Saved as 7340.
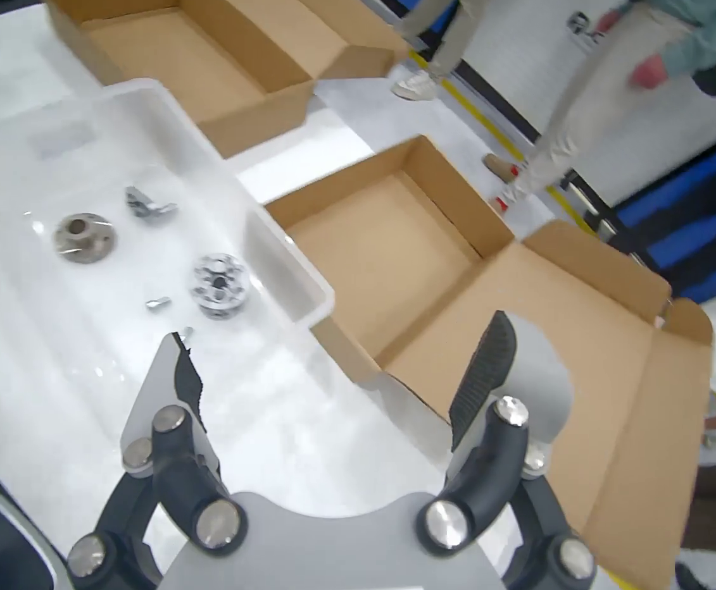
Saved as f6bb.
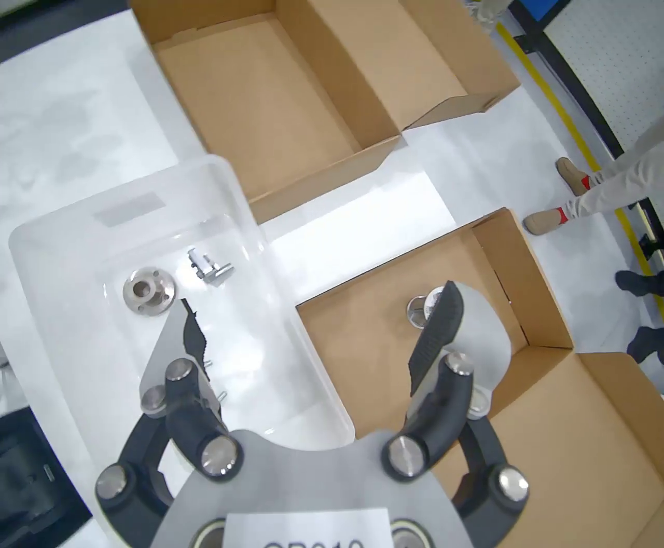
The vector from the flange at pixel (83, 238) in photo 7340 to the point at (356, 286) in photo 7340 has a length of 29.7 centimetres.
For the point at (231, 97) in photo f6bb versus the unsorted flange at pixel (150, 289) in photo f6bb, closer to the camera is the unsorted flange at pixel (150, 289) in photo f6bb.
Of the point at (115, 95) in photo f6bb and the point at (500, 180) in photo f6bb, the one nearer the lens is the point at (115, 95) in photo f6bb.
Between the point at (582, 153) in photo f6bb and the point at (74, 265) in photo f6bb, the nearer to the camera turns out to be the point at (74, 265) in photo f6bb.
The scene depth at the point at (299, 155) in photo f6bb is 34.4 centimetres.
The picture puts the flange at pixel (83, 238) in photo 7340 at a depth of 28.1 centimetres.
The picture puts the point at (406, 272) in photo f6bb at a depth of 36.7 centimetres.
